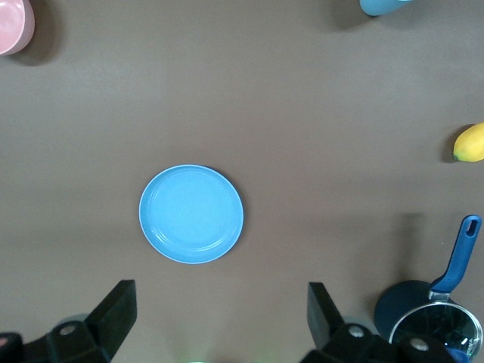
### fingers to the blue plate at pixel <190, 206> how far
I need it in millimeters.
416 millimeters

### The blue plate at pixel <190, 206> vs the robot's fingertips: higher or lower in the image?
higher

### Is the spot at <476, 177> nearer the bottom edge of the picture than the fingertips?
no

